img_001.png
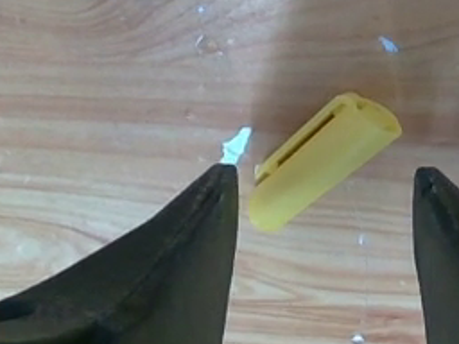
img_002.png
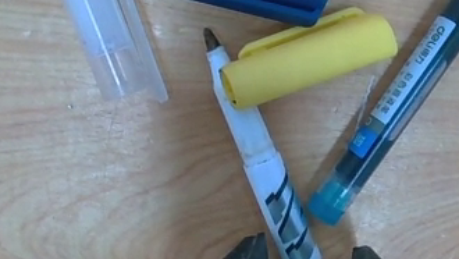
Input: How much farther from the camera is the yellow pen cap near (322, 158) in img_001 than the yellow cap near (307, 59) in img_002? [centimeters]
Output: 2.9
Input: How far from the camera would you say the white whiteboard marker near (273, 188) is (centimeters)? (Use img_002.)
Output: 13.7
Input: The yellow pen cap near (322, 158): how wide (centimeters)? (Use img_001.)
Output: 1.5
